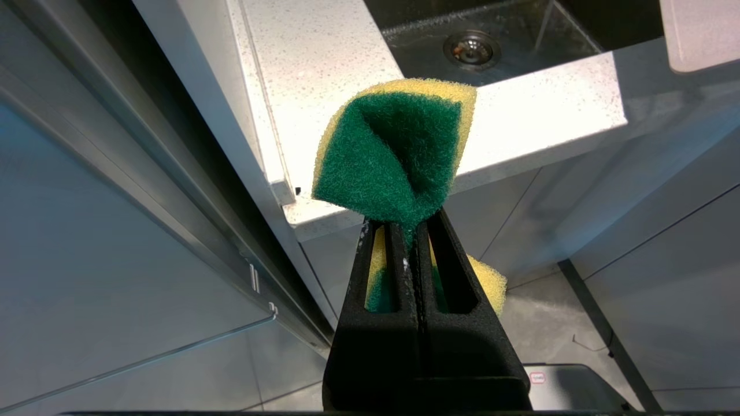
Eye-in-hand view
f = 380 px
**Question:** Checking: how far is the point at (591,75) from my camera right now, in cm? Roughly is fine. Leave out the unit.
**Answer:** 42

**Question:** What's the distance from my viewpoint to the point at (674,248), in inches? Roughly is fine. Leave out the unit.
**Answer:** 30

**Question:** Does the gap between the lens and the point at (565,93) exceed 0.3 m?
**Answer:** yes

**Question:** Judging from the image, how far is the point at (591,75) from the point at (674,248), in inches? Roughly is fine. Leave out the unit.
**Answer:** 22

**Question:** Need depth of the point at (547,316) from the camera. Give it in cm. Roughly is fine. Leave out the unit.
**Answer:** 115

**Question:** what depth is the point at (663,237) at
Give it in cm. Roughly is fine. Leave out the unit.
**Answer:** 78

